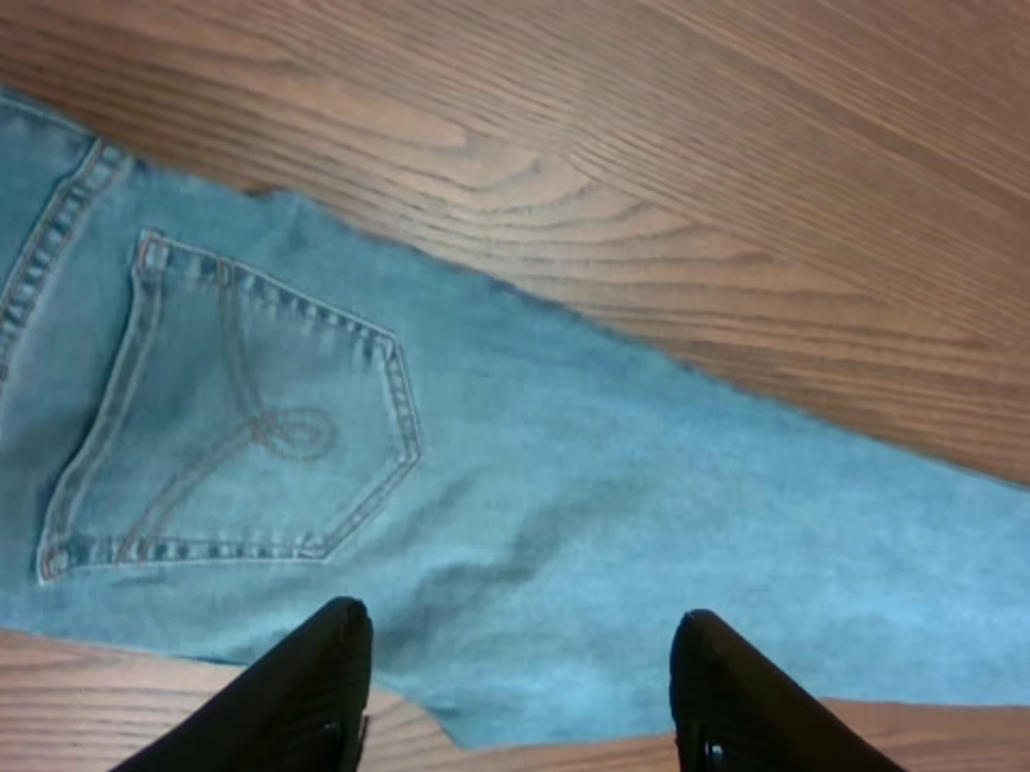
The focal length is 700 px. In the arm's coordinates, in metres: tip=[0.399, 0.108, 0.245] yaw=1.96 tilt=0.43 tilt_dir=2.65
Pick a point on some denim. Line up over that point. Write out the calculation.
Denim: at (211, 417)
Spot straight below the gripper: (351, 366)
Gap right in the image ~ -0.060 m
Gap up in the image ~ -0.019 m
Image right, in the arm's axes = (cos(yaw), sin(yaw)) = (cos(1.96), sin(1.96)) = (-0.379, 0.925)
Image up, in the arm's axes = (-sin(yaw), cos(yaw)) = (-0.925, -0.379)
Move = gap right * image right + gap up * image up = -0.060 * (-0.379, 0.925) + (-0.019) * (-0.925, -0.379) = (0.040, -0.048) m
Target = tip + move = (0.399, 0.108) + (0.040, -0.048) = (0.439, 0.060) m
Length of the move = sqrt(0.040**2 + (-0.048)**2) = 0.062 m
Already lined up (within 0.02 m)? 0.062 >= 0.02, so no
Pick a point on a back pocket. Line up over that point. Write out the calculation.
Back pocket: at (249, 449)
Spot straight below the gripper: (351, 366)
Gap right in the image ~ -0.044 m
Gap up in the image ~ -0.034 m
Image right, in the arm's axes = (cos(yaw), sin(yaw)) = (cos(1.96), sin(1.96)) = (-0.379, 0.925)
Image up, in the arm's axes = (-sin(yaw), cos(yaw)) = (-0.925, -0.379)
Move = gap right * image right + gap up * image up = -0.044 * (-0.379, 0.925) + (-0.034) * (-0.925, -0.379) = (0.048, -0.028) m
Target = tip + move = (0.399, 0.108) + (0.048, -0.028) = (0.447, 0.080) m
Length of the move = sqrt(0.048**2 + (-0.028)**2) = 0.056 m
Already lined up (within 0.02 m)? 0.056 >= 0.02, so no
